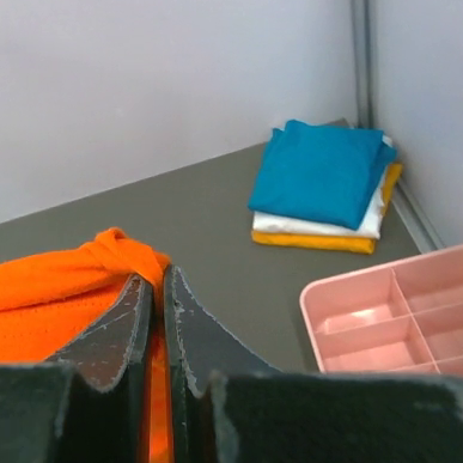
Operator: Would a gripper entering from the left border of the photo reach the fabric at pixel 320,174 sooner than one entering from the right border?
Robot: no
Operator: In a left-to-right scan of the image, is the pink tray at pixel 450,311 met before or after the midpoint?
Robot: after
